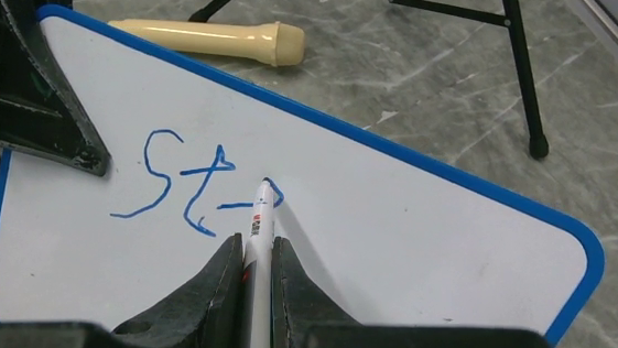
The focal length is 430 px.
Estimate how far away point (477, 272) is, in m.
0.186
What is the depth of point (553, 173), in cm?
47.9
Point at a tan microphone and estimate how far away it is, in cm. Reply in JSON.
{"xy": [277, 44], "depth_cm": 47.9}
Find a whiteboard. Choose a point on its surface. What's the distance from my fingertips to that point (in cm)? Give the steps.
Where the fingertips would meet: pixel (258, 247), depth ≈ 14.9 cm
Whiteboard: pixel (411, 240), depth ≈ 19.3 cm
Forward = object depth − fingertip depth = 19.3 − 14.9 = 4.4 cm
Right of the fingertips ≈ 6.7 cm
Down from the fingertips ≈ 0.2 cm
Total distance = √(forward² + right² + down²) = √(4.4² + 6.7² + 0.2²) = 8.0 cm
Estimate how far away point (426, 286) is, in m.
0.194
